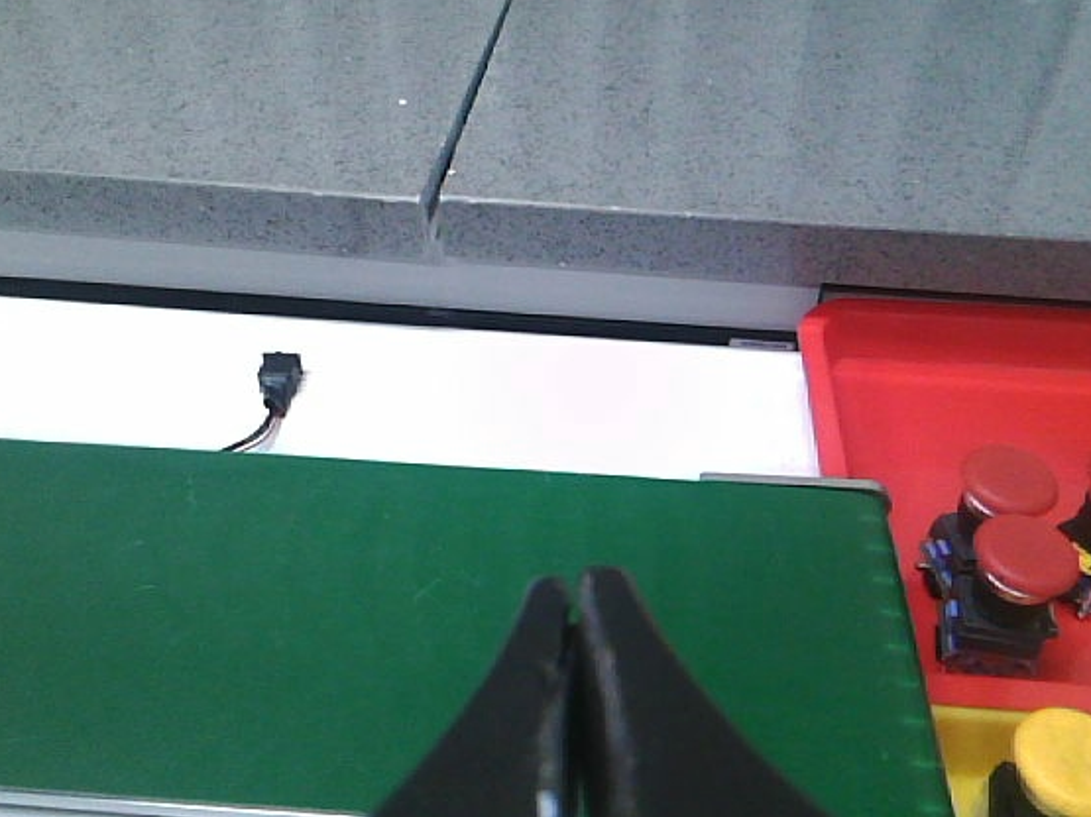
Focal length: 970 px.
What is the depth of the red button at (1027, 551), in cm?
39.5
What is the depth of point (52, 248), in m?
0.590
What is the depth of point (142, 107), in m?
0.586
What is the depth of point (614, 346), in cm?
57.5
